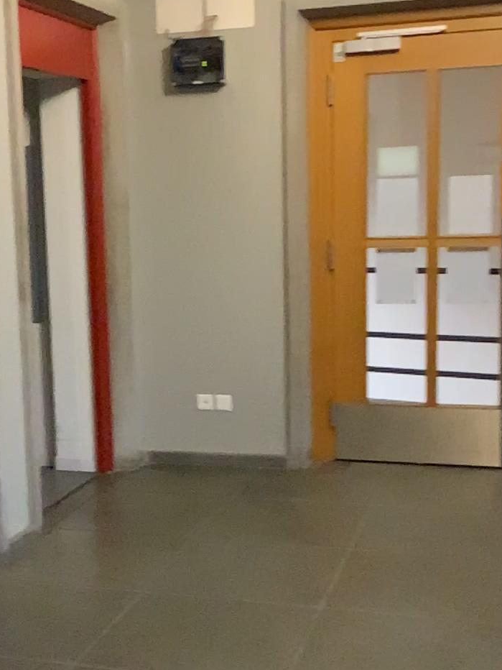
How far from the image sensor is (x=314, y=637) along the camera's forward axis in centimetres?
385

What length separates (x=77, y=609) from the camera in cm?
411

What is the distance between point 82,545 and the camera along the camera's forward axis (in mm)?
4861

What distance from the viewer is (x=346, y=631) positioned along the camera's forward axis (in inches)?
153
